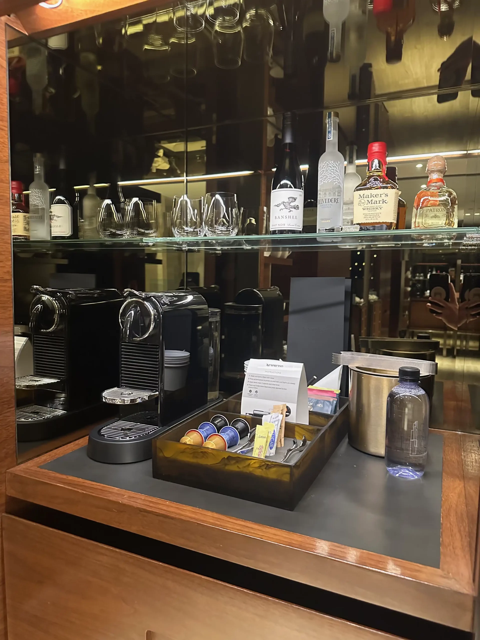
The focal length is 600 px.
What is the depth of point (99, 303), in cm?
135.4
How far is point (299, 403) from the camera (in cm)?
116.3
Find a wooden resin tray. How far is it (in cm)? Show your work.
Location: (244, 466)
Edges: (154, 464), (335, 449)
Size in the image = sqrt((335 - 154)**2 + (464 - 449)**2) = 182 px
True size ~ 30.2 cm
Depth = focal length * true size / size in the image = 600 * 30.2 / 182 = 99.6 cm
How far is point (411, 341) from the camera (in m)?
1.37
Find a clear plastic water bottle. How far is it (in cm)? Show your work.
Location: (407, 425)
Edges: (406, 477), (408, 367)
Size in the image = sqrt((408 - 406)**2 + (477 - 367)**2) = 110 px
True size ~ 19.5 cm
Depth = focal length * true size / size in the image = 600 * 19.5 / 110 = 106.4 cm
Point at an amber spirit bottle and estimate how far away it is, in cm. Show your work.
Location: (376, 194)
Edges: (375, 230), (377, 142)
Size in the image = sqrt((377 - 375)**2 + (230 - 142)**2) = 88 px
True size ~ 17.0 cm
Depth = focal length * true size / size in the image = 600 * 17.0 / 88 = 115.9 cm
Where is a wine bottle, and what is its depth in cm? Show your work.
Location: (287, 185)
Edges: (285, 232), (289, 112)
Size in the image = sqrt((289 - 285)**2 + (232 - 112)**2) = 120 px
True size ~ 25.0 cm
Depth = focal length * true size / size in the image = 600 * 25.0 / 120 = 125.0 cm
